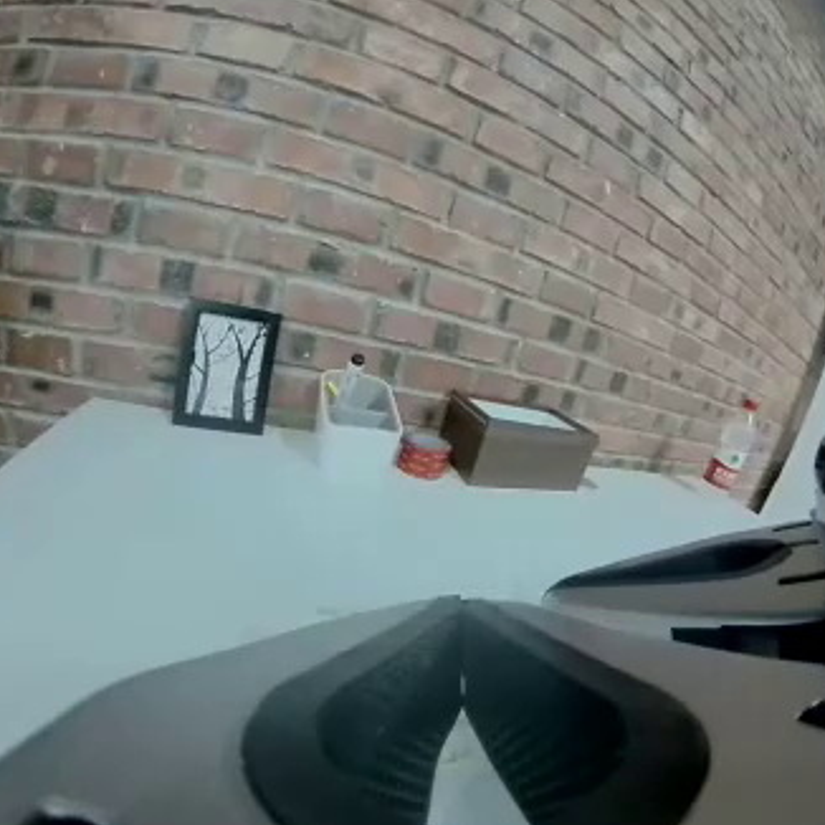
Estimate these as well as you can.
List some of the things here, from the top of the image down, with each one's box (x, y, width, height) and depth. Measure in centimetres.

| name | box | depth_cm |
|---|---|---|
| black picture frame | [172, 301, 109, 134] | 40.2 |
| white pen holder | [316, 369, 86, 112] | 41.1 |
| brown tissue box | [440, 392, 157, 99] | 47.9 |
| plastic bottle | [704, 400, 55, 91] | 68.2 |
| red tape roll | [397, 433, 53, 48] | 46.9 |

